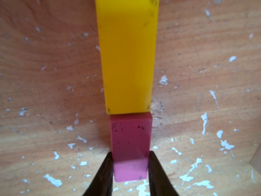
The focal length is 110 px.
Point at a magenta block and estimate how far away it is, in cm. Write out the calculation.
Pixel: (130, 145)
Edge pixels: (111, 148), (149, 146)
Size in the image = √((149 - 111)² + (148 - 146)²) = 38 px
Actual size ≈ 2.8 cm
Distance = focal length × actual size / size in the image = 110 × 2.8 / 38 = 8.1 cm
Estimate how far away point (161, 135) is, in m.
0.097
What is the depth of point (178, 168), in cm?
11.6
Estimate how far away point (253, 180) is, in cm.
14.2
